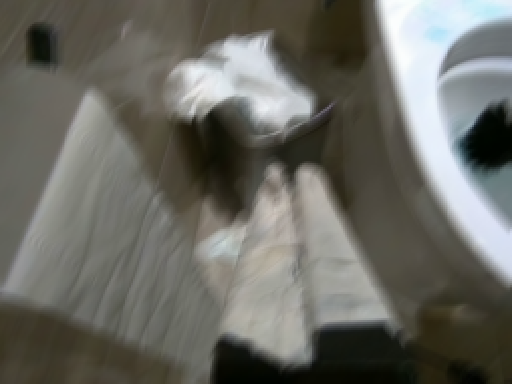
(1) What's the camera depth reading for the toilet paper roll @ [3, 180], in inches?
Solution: 5.9 inches.
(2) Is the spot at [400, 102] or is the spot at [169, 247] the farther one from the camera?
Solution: The spot at [400, 102].
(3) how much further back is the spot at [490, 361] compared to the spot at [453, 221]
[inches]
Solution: 12.2 inches.
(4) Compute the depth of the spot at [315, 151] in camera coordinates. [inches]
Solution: 25.1 inches.
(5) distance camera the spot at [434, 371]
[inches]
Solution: 26.2 inches.
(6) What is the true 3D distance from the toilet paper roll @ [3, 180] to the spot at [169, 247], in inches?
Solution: 6.6 inches.
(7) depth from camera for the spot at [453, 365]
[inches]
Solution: 23.1 inches.
